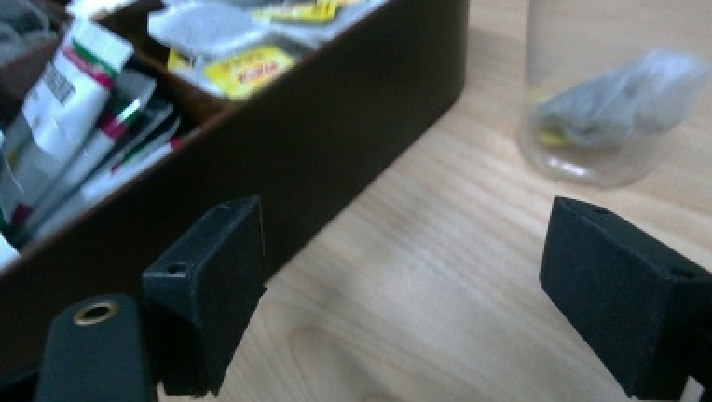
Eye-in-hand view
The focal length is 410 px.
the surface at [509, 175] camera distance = 15 cm
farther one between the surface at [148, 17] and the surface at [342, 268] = the surface at [148, 17]
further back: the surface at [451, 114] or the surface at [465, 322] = the surface at [451, 114]
